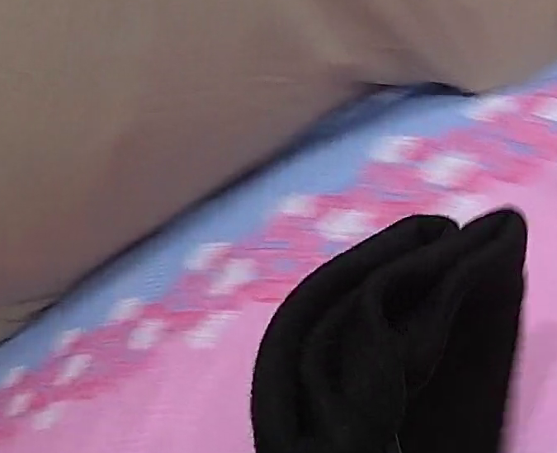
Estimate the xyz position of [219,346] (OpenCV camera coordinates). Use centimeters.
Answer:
(-4.4, 8.7, 36.7)

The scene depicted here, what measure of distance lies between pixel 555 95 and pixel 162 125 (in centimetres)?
34.1

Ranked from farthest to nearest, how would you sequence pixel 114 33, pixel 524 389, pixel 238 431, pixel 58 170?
pixel 58 170
pixel 114 33
pixel 238 431
pixel 524 389

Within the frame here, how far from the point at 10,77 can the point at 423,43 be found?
351 millimetres

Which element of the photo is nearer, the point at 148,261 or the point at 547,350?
the point at 547,350

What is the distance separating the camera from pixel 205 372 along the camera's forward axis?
352 millimetres

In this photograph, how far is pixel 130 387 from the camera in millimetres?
387

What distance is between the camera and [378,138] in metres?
0.461

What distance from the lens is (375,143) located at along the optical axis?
0.457 meters

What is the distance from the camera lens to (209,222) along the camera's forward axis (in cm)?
52.8

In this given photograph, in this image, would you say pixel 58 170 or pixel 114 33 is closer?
pixel 114 33

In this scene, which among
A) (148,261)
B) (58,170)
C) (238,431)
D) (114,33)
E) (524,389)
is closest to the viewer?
(524,389)

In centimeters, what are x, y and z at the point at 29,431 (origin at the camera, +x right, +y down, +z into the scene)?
(-24.7, 18.7, 42.5)

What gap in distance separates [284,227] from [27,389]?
13.13 inches

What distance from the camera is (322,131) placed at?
523mm

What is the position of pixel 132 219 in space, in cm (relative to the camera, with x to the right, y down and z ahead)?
(-15.5, -1.0, 53.0)

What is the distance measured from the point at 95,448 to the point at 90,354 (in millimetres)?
140

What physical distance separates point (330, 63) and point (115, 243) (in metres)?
0.301

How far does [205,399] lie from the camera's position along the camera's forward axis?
1.074ft

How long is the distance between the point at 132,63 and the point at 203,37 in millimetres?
63

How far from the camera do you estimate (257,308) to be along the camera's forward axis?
1.248 ft

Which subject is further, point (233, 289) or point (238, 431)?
point (233, 289)

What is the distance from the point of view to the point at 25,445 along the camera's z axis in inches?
16.09
